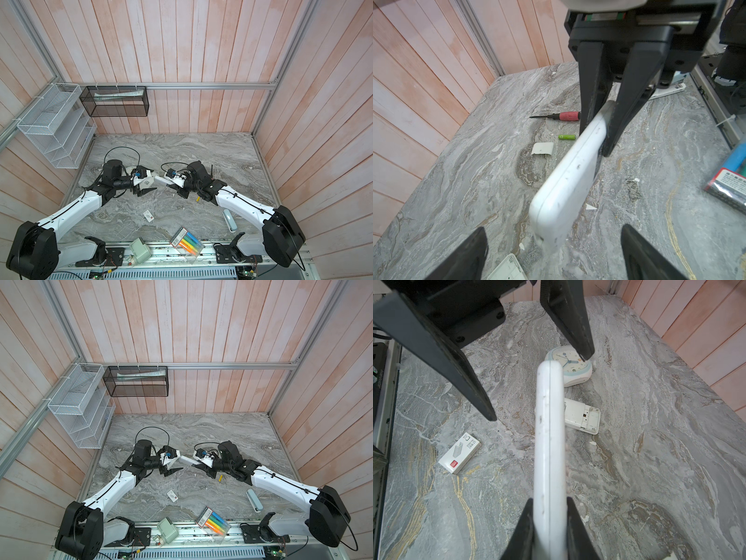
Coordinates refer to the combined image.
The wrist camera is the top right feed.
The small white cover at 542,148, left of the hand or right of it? left
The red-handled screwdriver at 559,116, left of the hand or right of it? right
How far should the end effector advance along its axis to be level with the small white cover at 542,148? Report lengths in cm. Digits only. 27
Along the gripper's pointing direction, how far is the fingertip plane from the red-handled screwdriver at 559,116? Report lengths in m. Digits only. 0.35
